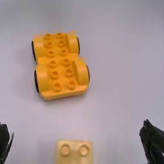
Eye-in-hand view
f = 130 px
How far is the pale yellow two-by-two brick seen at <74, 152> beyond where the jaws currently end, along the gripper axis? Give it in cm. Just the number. 0.6
